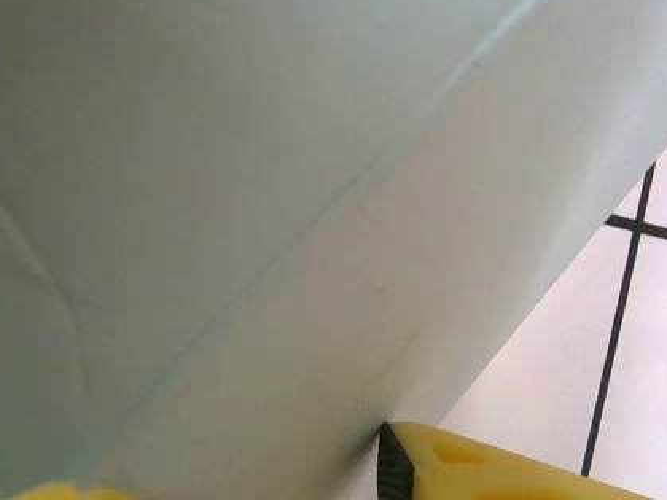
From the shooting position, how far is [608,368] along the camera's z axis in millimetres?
220

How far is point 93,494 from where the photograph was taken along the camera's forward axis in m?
0.069

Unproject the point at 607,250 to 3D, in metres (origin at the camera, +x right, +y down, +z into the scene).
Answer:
(0.087, 0.000, 0.212)

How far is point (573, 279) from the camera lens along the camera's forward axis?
206 mm

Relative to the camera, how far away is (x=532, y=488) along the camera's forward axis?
74mm

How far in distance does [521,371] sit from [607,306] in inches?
1.56

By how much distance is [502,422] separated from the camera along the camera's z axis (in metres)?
0.200

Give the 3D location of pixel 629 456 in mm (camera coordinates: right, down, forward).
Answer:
(102, 71, 231)

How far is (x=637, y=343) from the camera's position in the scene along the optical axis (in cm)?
22.5

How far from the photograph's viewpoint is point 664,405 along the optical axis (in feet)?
0.774

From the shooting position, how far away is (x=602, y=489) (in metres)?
0.073

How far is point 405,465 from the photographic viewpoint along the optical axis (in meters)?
0.080

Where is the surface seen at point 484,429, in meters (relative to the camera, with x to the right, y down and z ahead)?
(0.045, 0.054, 0.197)
